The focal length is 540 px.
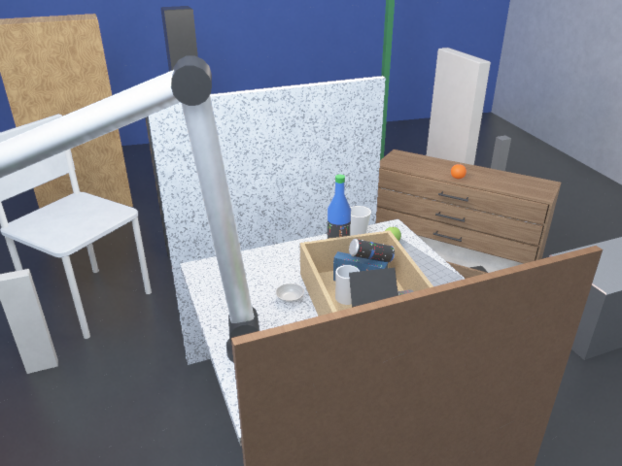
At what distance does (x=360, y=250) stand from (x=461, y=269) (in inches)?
43.32

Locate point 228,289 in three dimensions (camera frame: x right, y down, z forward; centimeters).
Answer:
(-19.6, 13.6, 129.5)

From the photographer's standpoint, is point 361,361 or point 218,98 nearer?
point 361,361

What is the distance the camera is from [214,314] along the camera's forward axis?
1575 mm

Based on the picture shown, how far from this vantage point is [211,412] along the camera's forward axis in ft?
6.746

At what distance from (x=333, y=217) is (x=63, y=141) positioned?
886mm

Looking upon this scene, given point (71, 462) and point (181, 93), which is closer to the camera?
point (181, 93)

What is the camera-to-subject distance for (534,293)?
1200mm

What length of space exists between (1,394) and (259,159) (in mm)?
1381

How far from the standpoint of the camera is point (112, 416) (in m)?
2.041

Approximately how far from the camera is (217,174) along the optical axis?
1.143m

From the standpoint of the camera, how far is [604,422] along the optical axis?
79.13 inches

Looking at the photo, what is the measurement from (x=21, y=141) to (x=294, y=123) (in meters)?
1.062

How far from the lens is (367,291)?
4.710 feet

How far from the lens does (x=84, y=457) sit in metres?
1.883

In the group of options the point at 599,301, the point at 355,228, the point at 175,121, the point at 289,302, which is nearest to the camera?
the point at 289,302

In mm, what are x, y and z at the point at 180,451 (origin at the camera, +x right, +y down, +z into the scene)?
(-459, 769, 1903)
